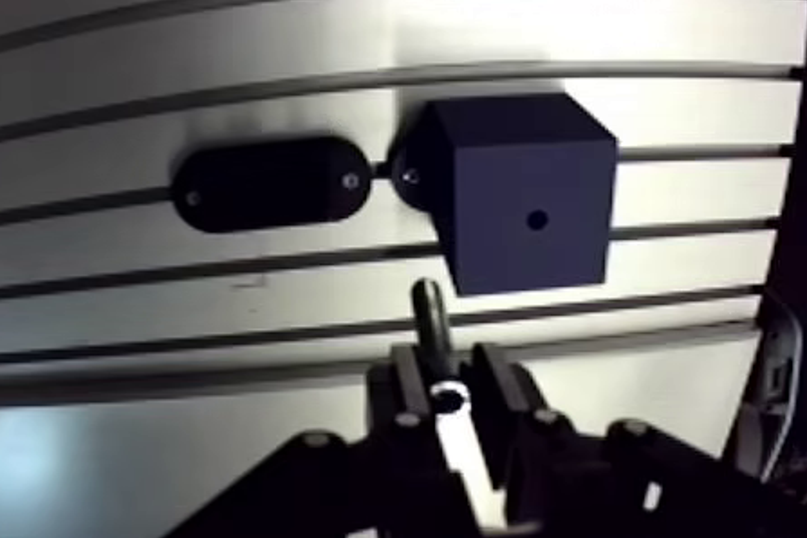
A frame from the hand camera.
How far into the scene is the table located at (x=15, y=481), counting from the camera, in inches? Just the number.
18.7

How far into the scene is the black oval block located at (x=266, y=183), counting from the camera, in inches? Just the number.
13.6

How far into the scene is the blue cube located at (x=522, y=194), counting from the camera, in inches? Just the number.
11.4

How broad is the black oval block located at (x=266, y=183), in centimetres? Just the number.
4.5

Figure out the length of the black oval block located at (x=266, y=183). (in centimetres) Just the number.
10.6

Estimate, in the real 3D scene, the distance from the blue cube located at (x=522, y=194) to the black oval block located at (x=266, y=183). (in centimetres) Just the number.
12.8

